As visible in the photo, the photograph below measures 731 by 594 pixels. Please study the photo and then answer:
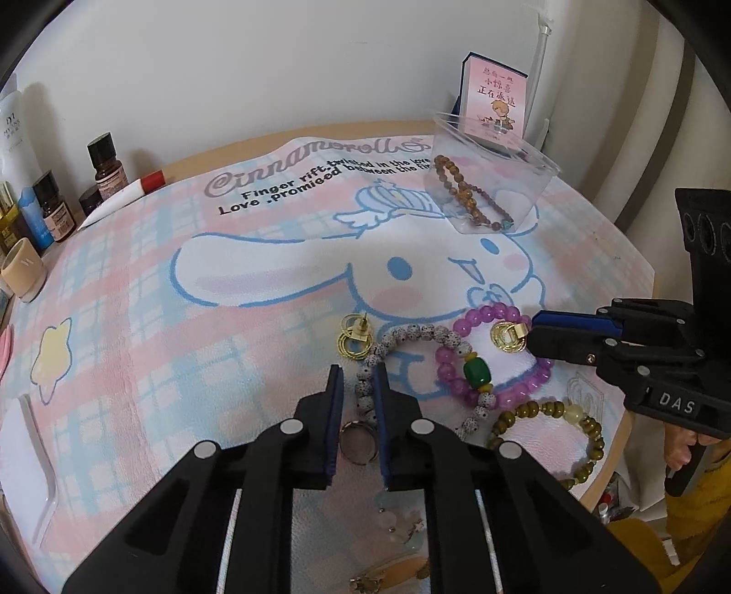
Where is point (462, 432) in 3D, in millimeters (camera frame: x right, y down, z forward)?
(47, 59, 117)

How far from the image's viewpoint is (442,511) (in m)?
0.046

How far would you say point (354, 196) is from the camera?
0.216m

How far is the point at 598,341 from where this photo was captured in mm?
112

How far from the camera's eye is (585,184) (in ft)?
1.559

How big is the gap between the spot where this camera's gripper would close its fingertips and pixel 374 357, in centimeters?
1.4

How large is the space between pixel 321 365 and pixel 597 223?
43.6 cm

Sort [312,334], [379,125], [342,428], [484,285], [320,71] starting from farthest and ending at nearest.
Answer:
1. [379,125]
2. [320,71]
3. [484,285]
4. [312,334]
5. [342,428]

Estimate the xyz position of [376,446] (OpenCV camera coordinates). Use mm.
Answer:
(6, 61, 112)

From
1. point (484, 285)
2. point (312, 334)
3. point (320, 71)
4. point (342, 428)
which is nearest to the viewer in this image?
point (342, 428)

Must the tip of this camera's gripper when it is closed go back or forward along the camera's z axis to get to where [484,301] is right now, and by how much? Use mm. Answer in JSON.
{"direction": "forward", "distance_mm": 35}

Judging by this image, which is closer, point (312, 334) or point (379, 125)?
point (312, 334)

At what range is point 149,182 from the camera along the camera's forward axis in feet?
0.680

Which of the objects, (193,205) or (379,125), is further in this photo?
(379,125)

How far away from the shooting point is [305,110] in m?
0.325

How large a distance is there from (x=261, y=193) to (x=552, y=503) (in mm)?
262

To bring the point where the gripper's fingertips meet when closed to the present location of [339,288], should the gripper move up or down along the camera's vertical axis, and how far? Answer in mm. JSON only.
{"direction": "up", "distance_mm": 45}

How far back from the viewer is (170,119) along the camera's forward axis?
0.224 meters

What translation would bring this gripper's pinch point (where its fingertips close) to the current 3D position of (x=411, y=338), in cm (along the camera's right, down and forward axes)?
(2.7, -1.8, 1.7)

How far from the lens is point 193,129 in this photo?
255 millimetres

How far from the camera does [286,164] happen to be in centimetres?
24.7

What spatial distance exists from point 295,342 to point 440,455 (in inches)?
3.72

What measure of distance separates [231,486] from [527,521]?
0.077m

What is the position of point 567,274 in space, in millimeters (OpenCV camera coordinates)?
(188, -30, 207)

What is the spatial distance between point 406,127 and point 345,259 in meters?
0.341

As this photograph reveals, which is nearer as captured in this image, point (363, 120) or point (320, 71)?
point (320, 71)

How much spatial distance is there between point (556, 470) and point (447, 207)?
0.211 metres
